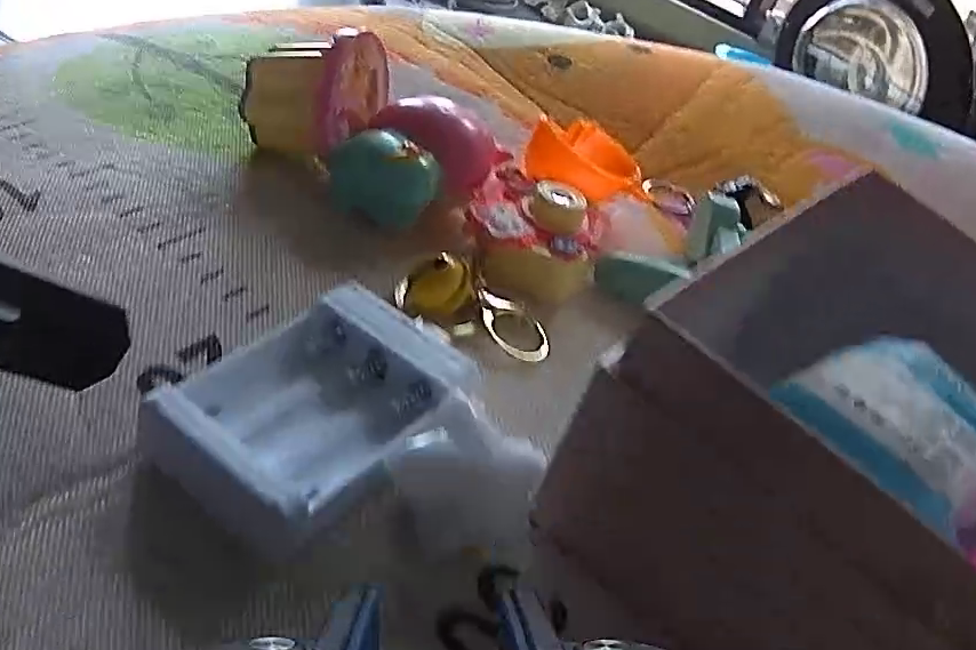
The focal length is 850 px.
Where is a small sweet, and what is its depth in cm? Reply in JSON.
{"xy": [381, 176], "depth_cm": 28.8}
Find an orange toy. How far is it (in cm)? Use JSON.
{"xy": [584, 160], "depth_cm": 32.1}
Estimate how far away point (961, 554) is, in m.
0.144
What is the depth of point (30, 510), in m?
0.182
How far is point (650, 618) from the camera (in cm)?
20.0
